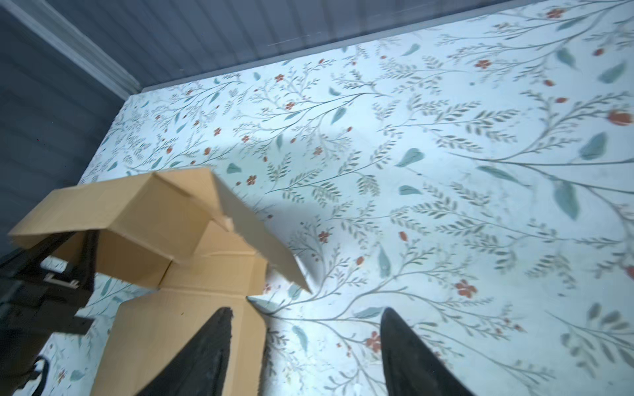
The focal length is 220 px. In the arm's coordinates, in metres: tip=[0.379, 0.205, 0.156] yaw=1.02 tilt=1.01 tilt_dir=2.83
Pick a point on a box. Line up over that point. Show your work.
Box: pixel (183, 241)
Spot straight below the gripper: (356, 319)
Gap right in the picture ≈ -0.106 m
Gap up in the picture ≈ 0.050 m
Picture right, in the arm's axes = (cos(yaw), sin(yaw)) = (cos(1.02), sin(1.02)) = (0.523, 0.852)
Picture up, in the arm's axes = (-sin(yaw), cos(yaw)) = (-0.852, 0.523)
Move = gap right × picture right + gap up × picture up = -0.106 × (0.523, 0.852) + 0.050 × (-0.852, 0.523) = (-0.098, -0.064) m
New position = tip + move = (0.379, 0.205) + (-0.098, -0.064) = (0.281, 0.141) m
Length of the move = √((-0.098)² + (-0.064)²) = 0.117 m
Already lined up (within 0.02 m)? 0.117 ≥ 0.02, so no
